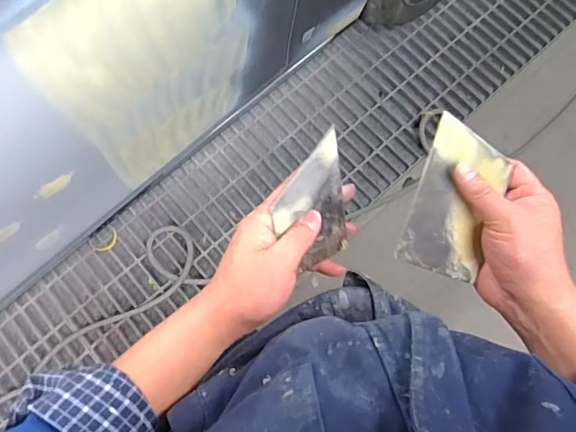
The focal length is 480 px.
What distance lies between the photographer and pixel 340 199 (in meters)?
0.40

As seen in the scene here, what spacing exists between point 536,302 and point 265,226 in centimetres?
20.8

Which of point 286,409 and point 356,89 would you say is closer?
point 286,409

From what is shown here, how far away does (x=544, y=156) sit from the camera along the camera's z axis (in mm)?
1358

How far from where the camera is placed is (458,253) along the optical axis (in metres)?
0.39

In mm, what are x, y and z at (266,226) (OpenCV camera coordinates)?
(-16, 8, 355)

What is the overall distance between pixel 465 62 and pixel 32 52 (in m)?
1.24

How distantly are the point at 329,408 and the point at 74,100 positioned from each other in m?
0.65

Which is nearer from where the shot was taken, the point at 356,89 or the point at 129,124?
the point at 129,124

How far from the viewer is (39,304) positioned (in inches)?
53.44

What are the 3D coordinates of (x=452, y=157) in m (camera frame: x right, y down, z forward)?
(0.129, -0.046, 0.379)

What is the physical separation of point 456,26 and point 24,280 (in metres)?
1.37

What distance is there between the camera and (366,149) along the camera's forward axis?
1464 millimetres

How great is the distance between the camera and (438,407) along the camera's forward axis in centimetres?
24.0

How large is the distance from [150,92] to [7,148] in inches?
9.41

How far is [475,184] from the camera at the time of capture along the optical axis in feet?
1.21

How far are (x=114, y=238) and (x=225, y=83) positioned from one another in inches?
25.83

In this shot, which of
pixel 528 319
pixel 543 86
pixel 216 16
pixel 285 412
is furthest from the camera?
pixel 543 86

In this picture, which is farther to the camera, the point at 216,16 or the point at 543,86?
the point at 543,86

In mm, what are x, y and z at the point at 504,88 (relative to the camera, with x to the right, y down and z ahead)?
(639, -375, 1427)

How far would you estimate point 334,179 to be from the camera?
39.2 centimetres

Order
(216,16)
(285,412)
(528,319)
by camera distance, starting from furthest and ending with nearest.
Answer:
(216,16), (528,319), (285,412)

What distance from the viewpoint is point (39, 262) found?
973 mm
